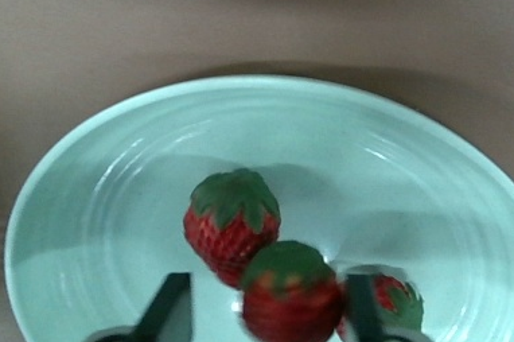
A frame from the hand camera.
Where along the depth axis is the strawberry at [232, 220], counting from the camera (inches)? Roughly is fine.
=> 6in
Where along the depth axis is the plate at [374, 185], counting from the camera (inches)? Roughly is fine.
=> 7in
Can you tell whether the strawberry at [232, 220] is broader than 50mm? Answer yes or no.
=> No
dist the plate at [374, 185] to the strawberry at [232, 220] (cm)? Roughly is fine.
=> 5cm
